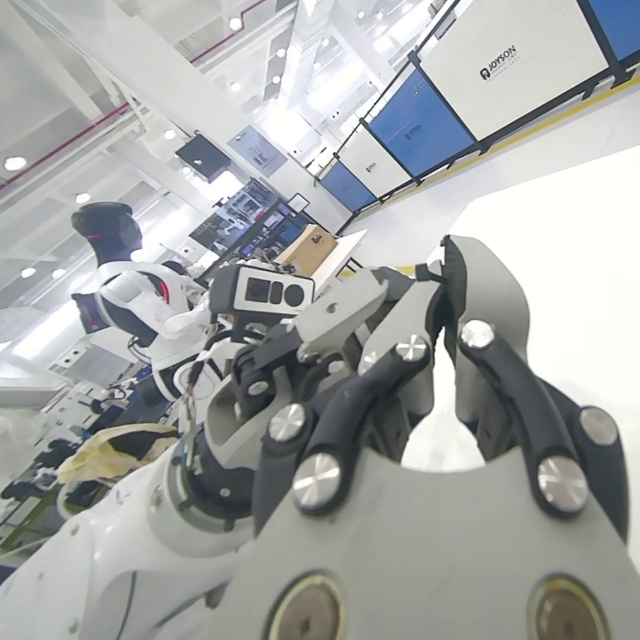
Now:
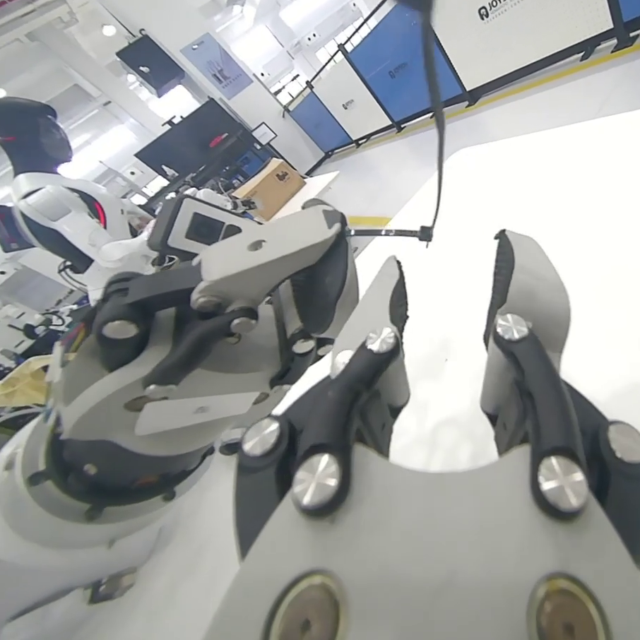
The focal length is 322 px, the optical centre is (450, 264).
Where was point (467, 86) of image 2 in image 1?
[477, 137]
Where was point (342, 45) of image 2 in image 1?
[363, 118]
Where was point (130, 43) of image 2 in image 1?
[186, 142]
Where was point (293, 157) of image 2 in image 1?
[325, 220]
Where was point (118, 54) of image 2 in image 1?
[177, 152]
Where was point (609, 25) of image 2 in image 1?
[605, 65]
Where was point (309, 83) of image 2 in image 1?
[335, 154]
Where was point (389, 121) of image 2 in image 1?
[409, 177]
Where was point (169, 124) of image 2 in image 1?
[218, 205]
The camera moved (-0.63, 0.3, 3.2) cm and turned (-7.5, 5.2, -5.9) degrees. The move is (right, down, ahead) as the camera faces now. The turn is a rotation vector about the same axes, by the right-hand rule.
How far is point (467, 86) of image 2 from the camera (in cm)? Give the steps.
In image 1: (477, 137)
Lens distortion: small
With the camera's turn undone = (477, 137) rotated by (7.5, -5.2, 5.9) degrees = (464, 88)
Shift in x = 464 − 467 = -3 px, too small to triangulate
Depth ≈ 280.9 cm
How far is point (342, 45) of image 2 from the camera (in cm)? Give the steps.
In image 1: (363, 118)
Lens distortion: small
With the camera's turn undone = (363, 118) rotated by (7.5, -5.2, 5.9) degrees = (342, 48)
Shift in y = 48 − 45 = 3 px, too small to triangulate
Depth ≈ 318.0 cm
